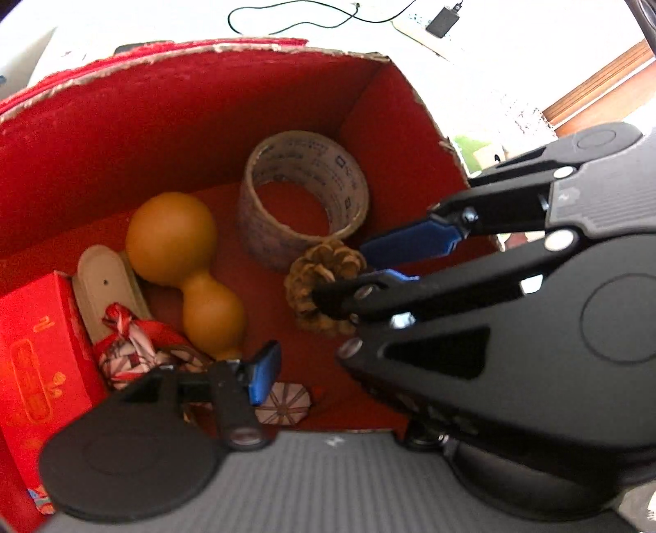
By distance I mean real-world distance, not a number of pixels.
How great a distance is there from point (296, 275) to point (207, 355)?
0.240ft

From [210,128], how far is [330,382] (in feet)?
0.594

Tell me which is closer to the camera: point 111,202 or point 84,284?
point 84,284

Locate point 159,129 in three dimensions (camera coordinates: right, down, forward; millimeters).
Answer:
(-93, -75, 127)

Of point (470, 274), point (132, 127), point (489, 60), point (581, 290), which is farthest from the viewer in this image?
point (489, 60)

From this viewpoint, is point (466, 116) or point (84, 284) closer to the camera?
point (84, 284)

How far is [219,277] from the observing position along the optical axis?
193 mm

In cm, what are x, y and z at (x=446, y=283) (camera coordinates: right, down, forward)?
(2.6, 0.3, 7.0)

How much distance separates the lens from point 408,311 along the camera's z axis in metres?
0.078

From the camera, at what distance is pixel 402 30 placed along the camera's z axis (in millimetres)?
425

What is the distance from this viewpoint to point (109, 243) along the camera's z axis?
0.551 feet

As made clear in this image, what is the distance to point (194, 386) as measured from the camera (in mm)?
89

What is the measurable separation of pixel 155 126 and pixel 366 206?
0.439ft

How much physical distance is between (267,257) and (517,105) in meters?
1.143

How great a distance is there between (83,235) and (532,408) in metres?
0.248

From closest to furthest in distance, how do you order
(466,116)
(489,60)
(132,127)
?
(132,127) → (466,116) → (489,60)

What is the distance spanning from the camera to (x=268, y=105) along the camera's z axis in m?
0.151

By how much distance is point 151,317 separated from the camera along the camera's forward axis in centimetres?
15.4

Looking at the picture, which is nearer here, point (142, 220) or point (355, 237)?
point (142, 220)

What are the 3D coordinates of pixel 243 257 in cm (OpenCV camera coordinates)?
(-6.5, -1.0, 20.4)

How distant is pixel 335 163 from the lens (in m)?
0.207

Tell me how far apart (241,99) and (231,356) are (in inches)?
5.66

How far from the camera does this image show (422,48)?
0.437 metres
